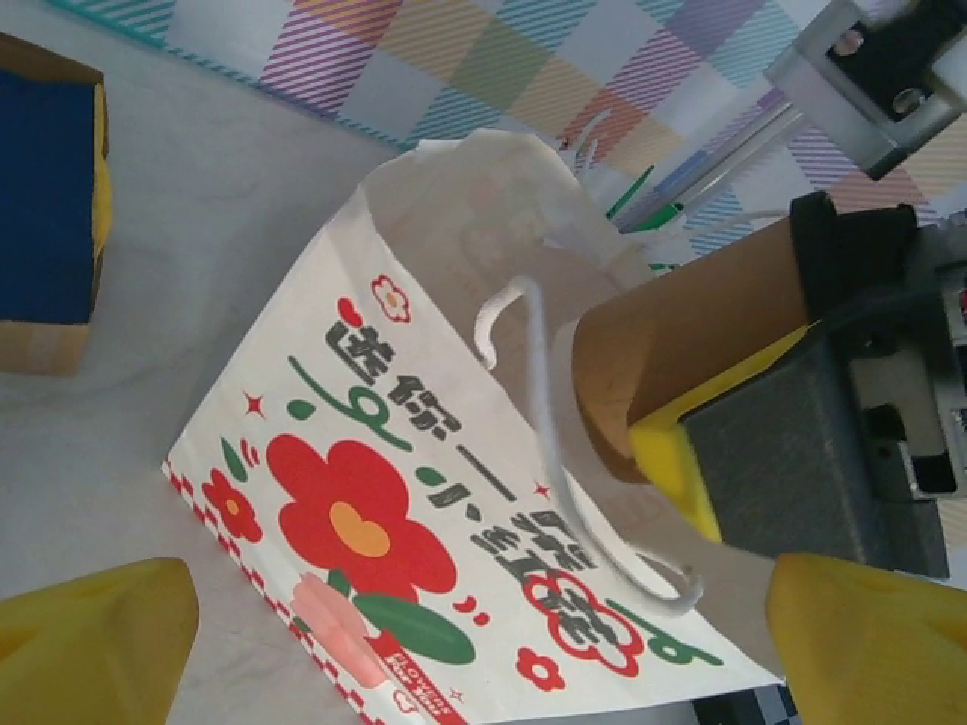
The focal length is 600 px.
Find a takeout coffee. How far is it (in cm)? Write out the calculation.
Pixel: (680, 348)
Opposite edges: (581, 411), (806, 307)
Span in pixels = sqrt((806 - 581)^2 + (411 - 307)^2) = 248 px
Physical span: about 7.3 cm
Distance = focal length * physical span / span in pixels = 600 * 7.3 / 248 = 17.7 cm
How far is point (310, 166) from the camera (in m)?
0.571
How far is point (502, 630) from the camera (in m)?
0.237
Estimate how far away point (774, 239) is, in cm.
16.7
